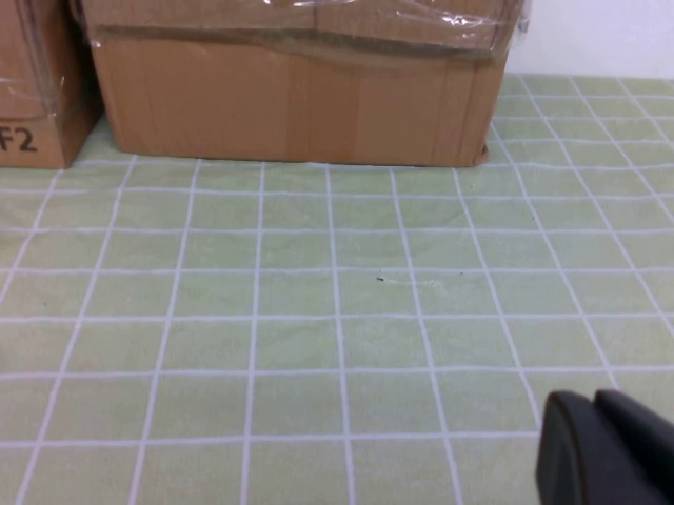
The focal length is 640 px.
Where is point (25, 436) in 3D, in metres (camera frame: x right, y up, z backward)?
(-0.145, -0.080, -0.302)

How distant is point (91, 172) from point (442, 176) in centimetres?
25.9

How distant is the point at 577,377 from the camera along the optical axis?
0.35 metres

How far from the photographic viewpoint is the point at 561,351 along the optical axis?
35.8 cm

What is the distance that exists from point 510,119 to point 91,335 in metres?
0.39

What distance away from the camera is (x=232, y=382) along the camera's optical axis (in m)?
0.33

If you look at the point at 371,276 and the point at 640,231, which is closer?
the point at 371,276

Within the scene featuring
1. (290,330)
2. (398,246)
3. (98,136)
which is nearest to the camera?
(290,330)

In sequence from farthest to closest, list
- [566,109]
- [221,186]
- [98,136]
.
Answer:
[566,109] → [98,136] → [221,186]

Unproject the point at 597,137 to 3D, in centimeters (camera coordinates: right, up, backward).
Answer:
(22.1, 10.9, -54.1)

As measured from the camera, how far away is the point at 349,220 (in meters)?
0.44

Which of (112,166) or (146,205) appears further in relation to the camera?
(112,166)

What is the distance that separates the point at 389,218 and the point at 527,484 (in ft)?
0.67

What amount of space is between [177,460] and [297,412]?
0.06 meters

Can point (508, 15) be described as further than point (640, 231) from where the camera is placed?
No

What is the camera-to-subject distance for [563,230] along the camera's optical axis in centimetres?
44.1

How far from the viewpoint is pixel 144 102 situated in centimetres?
45.8

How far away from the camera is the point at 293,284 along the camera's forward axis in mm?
388

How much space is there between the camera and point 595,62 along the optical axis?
2.057 ft

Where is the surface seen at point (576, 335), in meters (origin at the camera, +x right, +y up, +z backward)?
(0.139, -0.039, -0.369)

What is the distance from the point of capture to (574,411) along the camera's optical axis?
105 millimetres

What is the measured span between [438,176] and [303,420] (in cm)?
24.1

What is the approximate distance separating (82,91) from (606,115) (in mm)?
437
